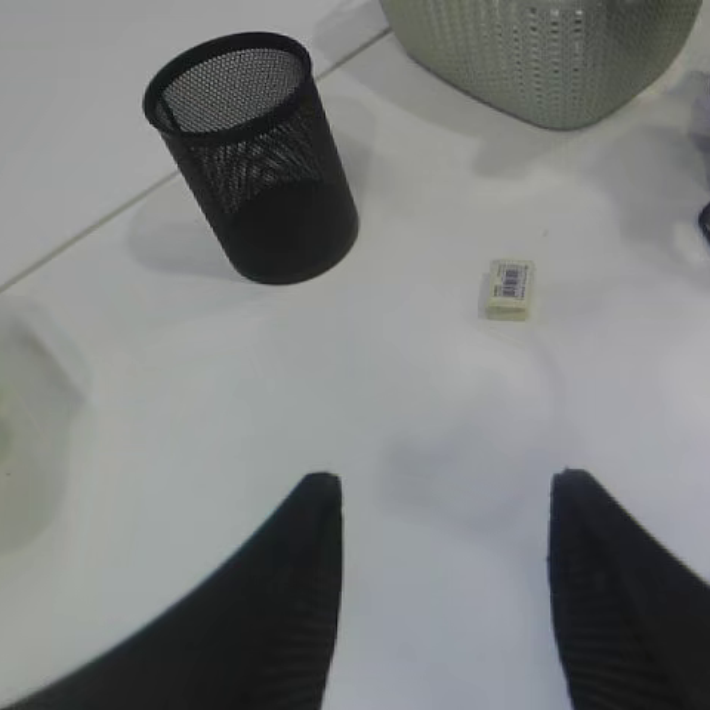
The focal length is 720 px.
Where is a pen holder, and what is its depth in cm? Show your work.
Pixel: (252, 156)
Endpoints: (193, 197), (327, 120)
Apparent size = sqrt((327 - 193)^2 + (197 - 120)^2) = 155 px
Real size: about 7.8 cm
Depth = focal length * real size / apparent size = 720 * 7.8 / 155 = 36.2 cm
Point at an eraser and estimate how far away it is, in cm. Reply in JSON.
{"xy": [508, 289], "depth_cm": 36.9}
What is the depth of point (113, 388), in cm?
38.0
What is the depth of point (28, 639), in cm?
30.6
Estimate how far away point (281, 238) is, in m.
0.386
